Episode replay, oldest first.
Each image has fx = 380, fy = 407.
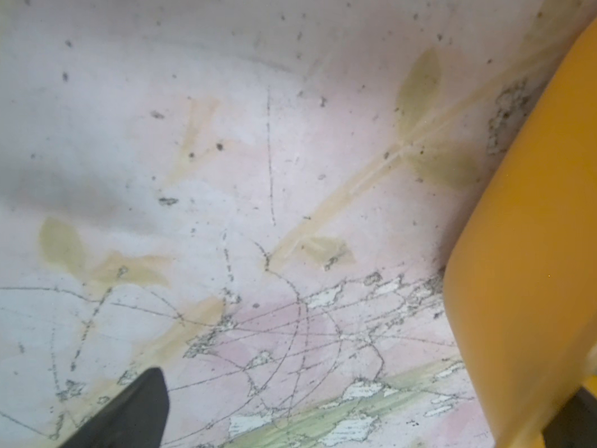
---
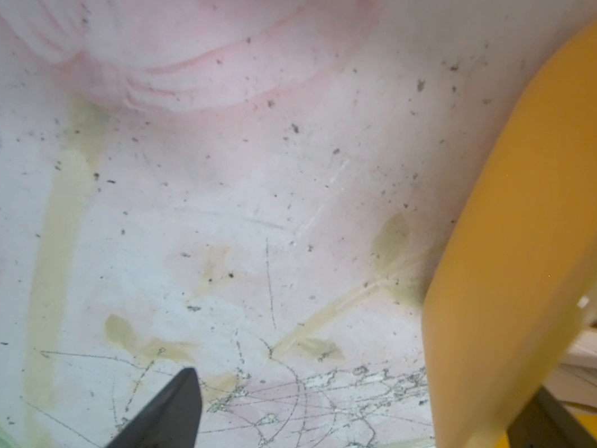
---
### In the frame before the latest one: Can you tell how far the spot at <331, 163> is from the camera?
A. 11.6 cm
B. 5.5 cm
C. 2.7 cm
A.

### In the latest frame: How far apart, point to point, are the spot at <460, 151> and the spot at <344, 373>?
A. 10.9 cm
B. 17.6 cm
A.

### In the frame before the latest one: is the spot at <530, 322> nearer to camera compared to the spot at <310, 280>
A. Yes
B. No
A.

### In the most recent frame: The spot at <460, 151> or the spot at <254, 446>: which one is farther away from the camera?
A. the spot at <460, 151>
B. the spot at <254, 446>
B.

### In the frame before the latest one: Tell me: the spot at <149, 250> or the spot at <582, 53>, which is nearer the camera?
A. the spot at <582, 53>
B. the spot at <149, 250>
A.

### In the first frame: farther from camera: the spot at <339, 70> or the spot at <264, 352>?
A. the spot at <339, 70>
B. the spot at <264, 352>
B.

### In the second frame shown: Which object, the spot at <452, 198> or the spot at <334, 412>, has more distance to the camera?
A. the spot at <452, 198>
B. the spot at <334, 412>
B.

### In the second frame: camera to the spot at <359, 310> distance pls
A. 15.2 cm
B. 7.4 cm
A.

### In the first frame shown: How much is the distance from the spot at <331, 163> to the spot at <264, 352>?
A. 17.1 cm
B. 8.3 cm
B.

